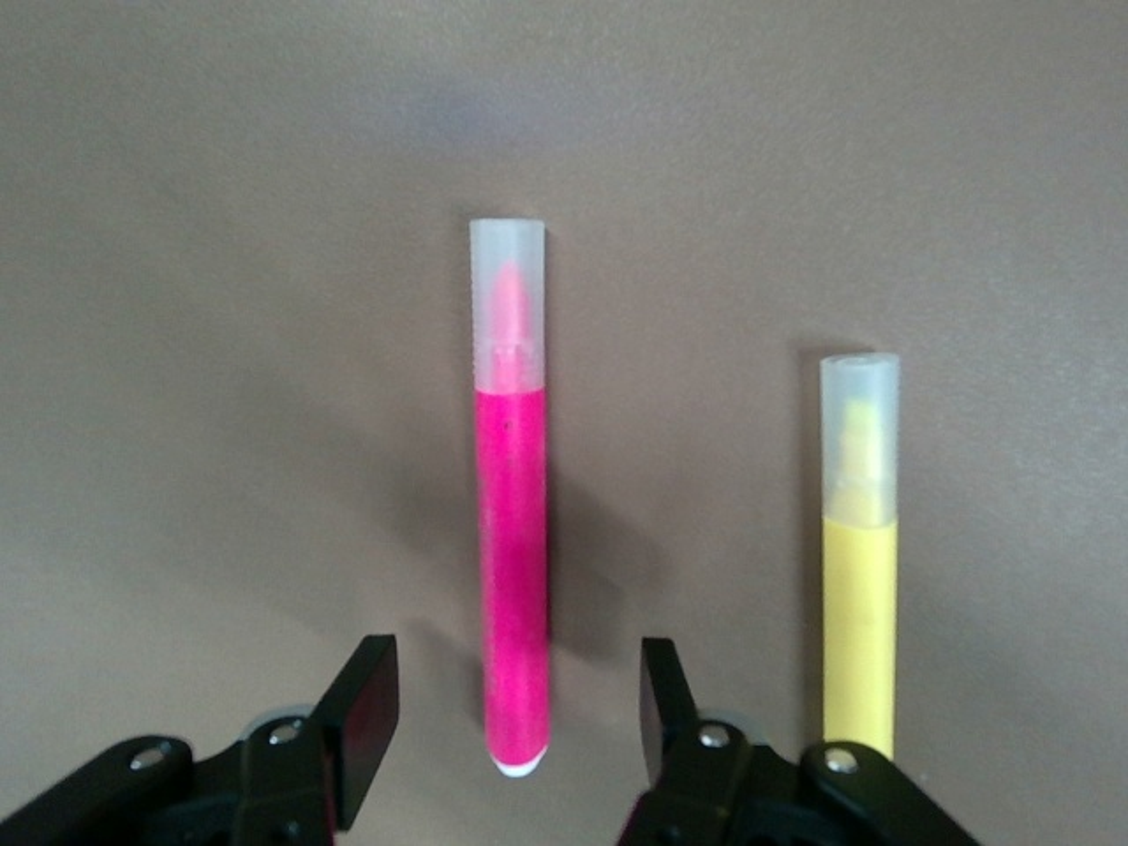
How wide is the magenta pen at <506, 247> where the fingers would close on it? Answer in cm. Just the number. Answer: 1.5
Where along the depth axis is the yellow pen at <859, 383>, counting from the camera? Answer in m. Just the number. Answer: 0.139
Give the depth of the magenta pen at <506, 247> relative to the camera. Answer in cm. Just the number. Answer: 13.9
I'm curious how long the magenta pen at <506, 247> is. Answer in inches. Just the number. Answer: 5.1
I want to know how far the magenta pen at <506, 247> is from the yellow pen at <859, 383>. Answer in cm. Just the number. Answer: 7.7
